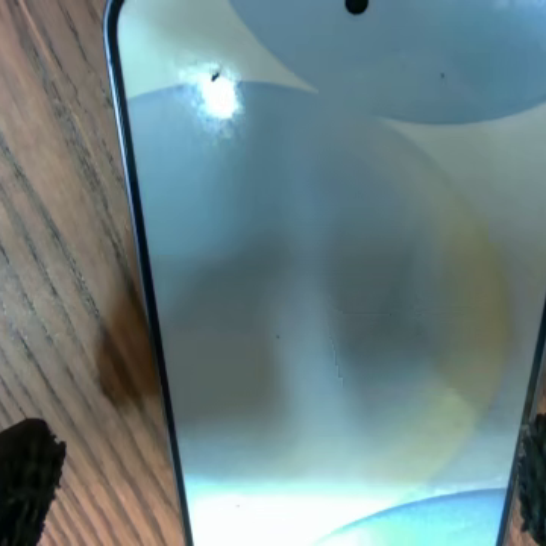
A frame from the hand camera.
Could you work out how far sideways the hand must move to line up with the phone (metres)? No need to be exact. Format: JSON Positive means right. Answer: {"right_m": 0.01}
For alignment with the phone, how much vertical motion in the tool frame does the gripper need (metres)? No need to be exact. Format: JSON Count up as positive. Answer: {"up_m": 0.03}
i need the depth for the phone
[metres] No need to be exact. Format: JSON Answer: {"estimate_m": 0.08}
